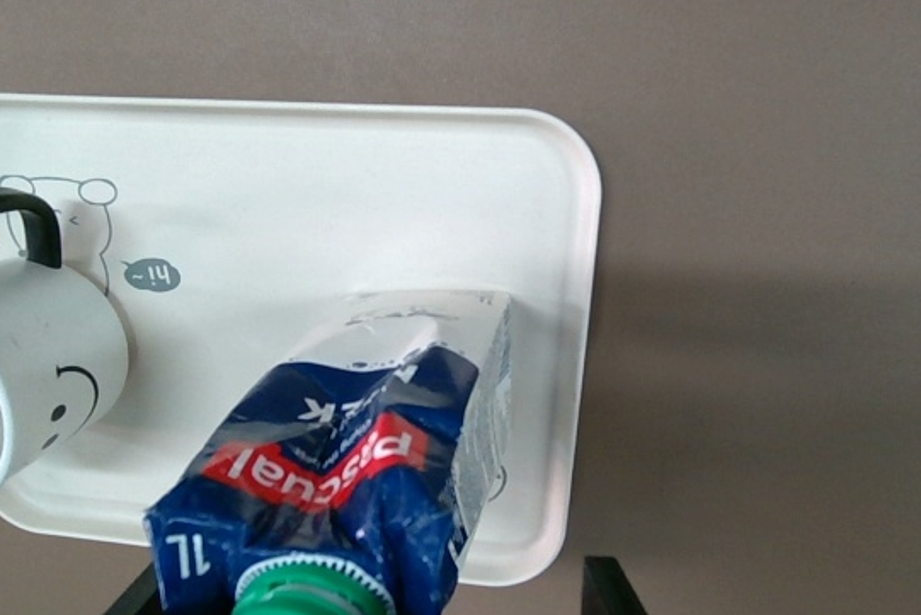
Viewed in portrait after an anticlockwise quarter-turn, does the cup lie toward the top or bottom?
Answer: bottom
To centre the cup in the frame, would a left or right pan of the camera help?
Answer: left
